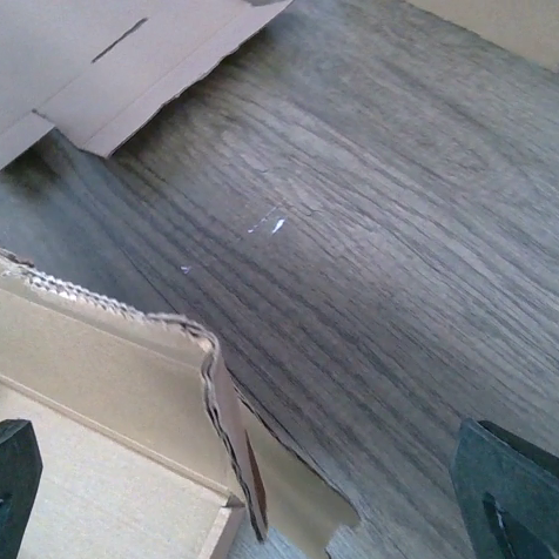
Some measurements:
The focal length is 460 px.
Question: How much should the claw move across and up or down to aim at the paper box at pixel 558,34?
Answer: right 19 centimeters, up 9 centimeters

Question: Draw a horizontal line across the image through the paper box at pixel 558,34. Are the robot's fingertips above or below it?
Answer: below

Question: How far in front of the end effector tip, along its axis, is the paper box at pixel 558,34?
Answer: 25 centimeters

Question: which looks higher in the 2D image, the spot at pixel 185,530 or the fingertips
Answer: the fingertips

